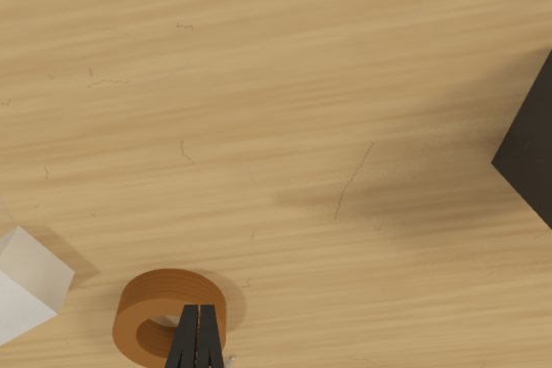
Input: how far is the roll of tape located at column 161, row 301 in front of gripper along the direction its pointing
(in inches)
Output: 1.6 inches forward.
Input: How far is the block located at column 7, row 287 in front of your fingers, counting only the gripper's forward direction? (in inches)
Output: Approx. 1.3 inches.
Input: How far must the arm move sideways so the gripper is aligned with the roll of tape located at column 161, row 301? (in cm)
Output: That's 2.1 centimetres left.
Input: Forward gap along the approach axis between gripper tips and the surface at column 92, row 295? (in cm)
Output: About 5.8 centimetres, forward only.
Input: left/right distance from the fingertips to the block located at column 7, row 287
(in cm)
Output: That's 8.3 centimetres left.
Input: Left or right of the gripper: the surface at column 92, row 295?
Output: Should be left.
